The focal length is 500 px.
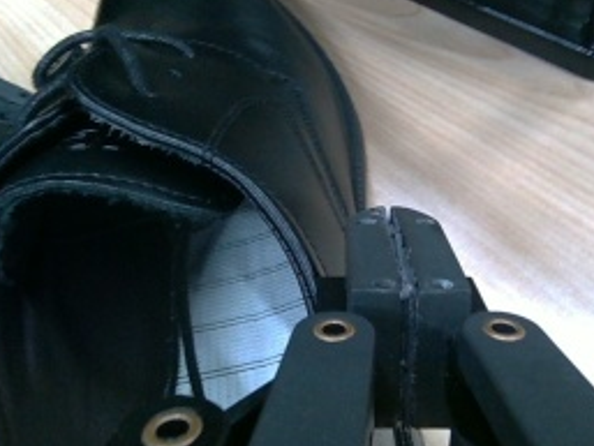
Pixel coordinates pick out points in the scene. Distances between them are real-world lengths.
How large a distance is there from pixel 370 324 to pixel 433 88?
0.158 m

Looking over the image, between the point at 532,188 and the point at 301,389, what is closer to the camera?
the point at 301,389

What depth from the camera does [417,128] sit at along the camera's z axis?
20.0cm

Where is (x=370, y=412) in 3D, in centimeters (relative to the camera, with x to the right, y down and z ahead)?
(0.9, 2.3, 6.1)

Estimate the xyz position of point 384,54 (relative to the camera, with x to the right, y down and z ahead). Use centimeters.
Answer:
(4.0, -7.6, 22.3)

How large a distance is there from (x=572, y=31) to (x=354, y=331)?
0.570 feet

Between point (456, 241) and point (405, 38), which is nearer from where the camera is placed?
point (456, 241)

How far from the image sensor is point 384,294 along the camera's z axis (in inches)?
3.10

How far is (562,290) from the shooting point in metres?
0.155

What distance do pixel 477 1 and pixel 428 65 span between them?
3.4 centimetres

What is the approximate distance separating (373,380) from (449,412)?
25 mm

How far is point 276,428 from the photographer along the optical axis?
5.5cm

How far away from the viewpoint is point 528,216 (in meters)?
0.170

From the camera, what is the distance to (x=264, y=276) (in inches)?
7.44

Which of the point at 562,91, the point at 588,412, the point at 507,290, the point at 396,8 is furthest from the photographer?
the point at 396,8

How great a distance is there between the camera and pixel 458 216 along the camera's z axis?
0.584 feet

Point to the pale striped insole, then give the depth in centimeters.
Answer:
[241, 317], 18.8 centimeters

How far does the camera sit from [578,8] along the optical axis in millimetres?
187
